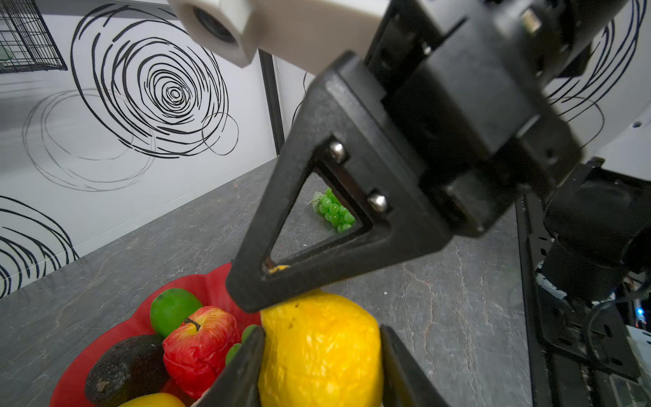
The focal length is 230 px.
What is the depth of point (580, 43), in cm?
9.0
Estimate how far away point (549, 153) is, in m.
0.056
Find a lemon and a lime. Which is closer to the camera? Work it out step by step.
Lemon: pixel (322, 359), depth ≈ 7.6 cm
Lime: pixel (175, 304), depth ≈ 25.6 cm
Compare the depths: 7.6 < 25.6
Closer: lemon
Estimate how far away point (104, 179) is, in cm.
49.7
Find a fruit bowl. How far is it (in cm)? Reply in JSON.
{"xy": [206, 286], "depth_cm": 31.0}
